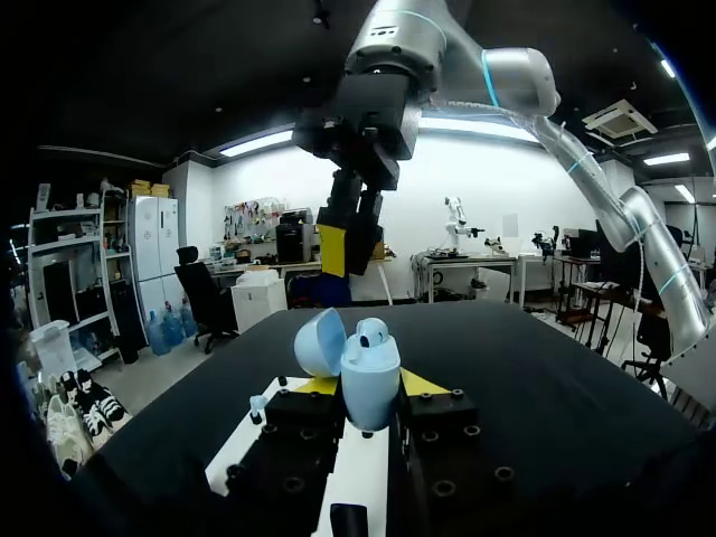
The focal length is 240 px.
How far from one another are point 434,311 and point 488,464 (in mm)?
553

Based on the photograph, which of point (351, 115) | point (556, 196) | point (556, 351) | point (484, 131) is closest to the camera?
point (351, 115)

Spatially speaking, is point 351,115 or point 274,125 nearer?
point 351,115

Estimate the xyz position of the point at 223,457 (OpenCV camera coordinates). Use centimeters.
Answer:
(-14.1, 16.4, 14.0)

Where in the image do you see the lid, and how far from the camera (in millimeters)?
(319, 341), 93 millimeters

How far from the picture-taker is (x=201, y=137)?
2429mm

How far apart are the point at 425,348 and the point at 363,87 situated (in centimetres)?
37.8

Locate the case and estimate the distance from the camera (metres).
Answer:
(369, 382), 0.088 metres

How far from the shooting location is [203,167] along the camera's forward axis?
2.801 metres

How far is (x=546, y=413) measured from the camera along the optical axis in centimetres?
17.9

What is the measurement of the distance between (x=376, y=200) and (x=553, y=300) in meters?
3.904

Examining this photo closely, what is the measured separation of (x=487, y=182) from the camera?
9.376ft

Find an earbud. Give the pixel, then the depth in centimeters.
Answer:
(371, 329), 10.6 centimeters

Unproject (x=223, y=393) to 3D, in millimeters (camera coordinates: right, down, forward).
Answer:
(-210, 155, 252)

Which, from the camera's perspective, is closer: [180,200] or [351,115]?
[351,115]

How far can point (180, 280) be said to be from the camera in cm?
173.8

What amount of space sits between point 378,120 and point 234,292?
2.317m

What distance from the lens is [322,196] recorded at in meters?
3.022

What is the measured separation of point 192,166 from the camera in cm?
255.2

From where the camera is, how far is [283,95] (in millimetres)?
2307
